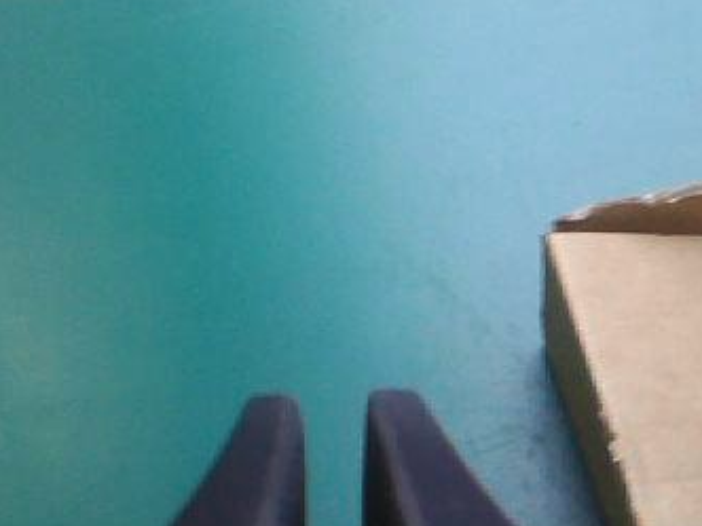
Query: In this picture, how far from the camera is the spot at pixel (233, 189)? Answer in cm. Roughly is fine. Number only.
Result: 49
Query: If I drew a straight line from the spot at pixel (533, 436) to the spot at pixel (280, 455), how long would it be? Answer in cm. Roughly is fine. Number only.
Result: 35
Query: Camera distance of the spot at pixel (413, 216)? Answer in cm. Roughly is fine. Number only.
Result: 47
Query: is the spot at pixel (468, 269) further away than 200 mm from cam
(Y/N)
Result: Y
